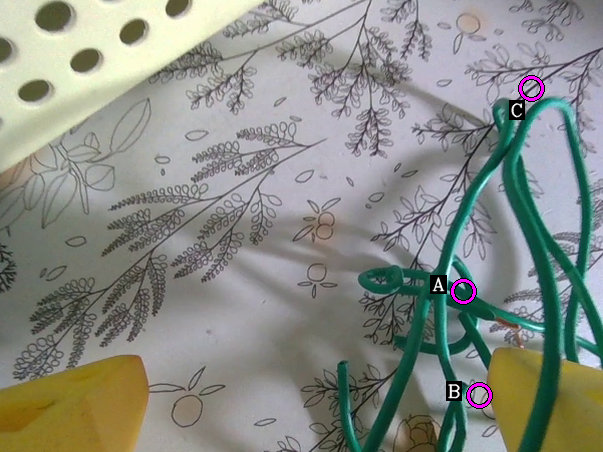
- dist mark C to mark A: 8.0 cm
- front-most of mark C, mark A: Mark A
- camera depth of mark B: 11.1 cm
